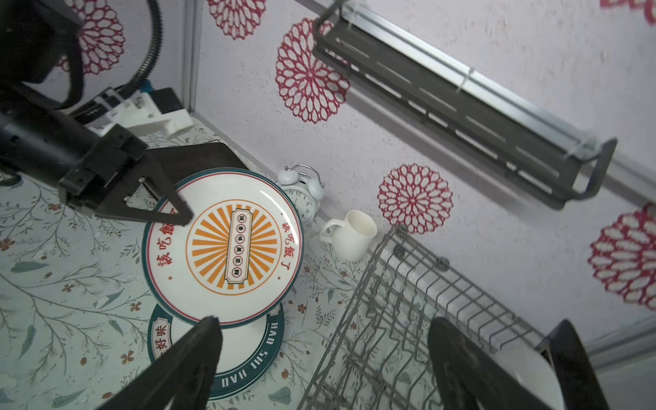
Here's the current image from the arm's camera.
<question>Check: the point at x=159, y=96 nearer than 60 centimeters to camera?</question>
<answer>yes</answer>
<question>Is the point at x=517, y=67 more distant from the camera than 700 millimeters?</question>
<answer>no</answer>
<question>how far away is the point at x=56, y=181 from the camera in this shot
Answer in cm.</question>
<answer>19.2 centimeters</answer>
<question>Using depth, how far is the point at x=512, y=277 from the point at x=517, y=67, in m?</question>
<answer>0.401 meters</answer>
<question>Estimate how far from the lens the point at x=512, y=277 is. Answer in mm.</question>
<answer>512 millimeters</answer>
